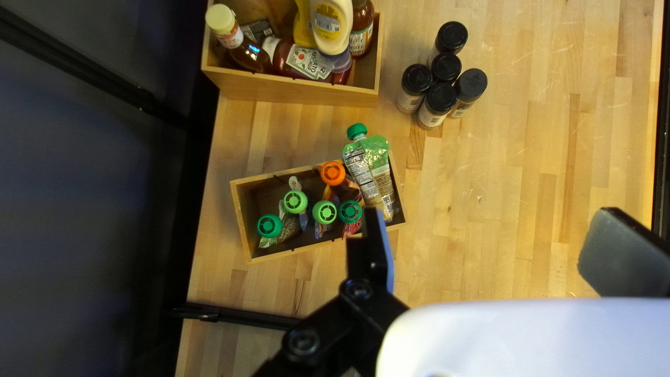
The range from the camera to the point at (665, 24) is 63.8 cm.
From the lens, the point at (464, 20) is about 66.1 cm away.
The Euclidean distance from the point at (665, 24) to the point at (319, 257) measures 72.5 cm.
From the lens, the point at (297, 204) is about 59.0 cm away.
Measured from the camera, the point at (269, 181) is 61.6 cm away.
The estimated distance from the point at (513, 108) to the point at (44, 172) is 75.4 cm.
